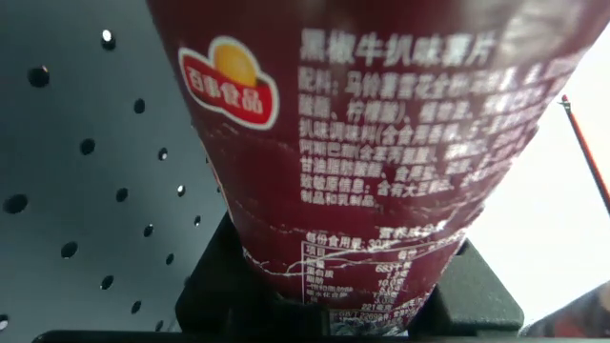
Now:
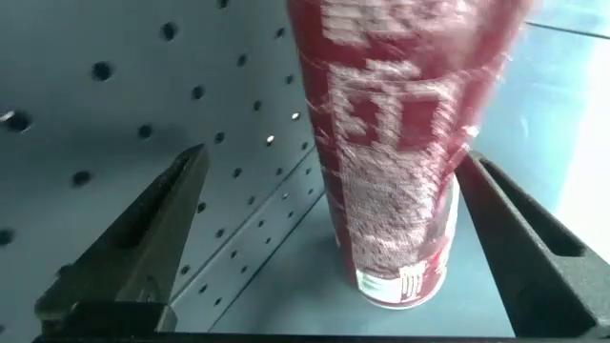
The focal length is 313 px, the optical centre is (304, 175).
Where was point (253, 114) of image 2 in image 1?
[144, 242]
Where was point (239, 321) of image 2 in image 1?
out of view
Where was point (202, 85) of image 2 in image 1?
[73, 242]
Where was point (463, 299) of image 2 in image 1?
out of view
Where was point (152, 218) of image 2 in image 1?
on the gripper
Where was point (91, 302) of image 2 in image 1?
on the gripper
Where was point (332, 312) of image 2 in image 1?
out of view
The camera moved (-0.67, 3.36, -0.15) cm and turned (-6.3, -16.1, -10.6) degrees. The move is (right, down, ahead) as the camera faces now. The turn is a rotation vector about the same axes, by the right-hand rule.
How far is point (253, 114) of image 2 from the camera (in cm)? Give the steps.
In image 1: (144, 242)
Lens distortion: small
With the camera's turn undone = (144, 242) rotated by (6.3, 16.1, 10.6) degrees = (239, 182)
Parallax in y = 182 - 114 = 68 px
Pixels from centre = 182 - 175 = 7 px
Depth = (focal length * move down - pixels from centre * move ahead) / parallax = (313 * 3.36 - 7 * (-0.15)) / 68 = (1051.68 - (-1.05)) / 68 = 1052.73 / 68 = 15.5 cm
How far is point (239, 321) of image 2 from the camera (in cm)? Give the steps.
In image 1: out of view, so can't triangulate
Depth: about 18.8 cm
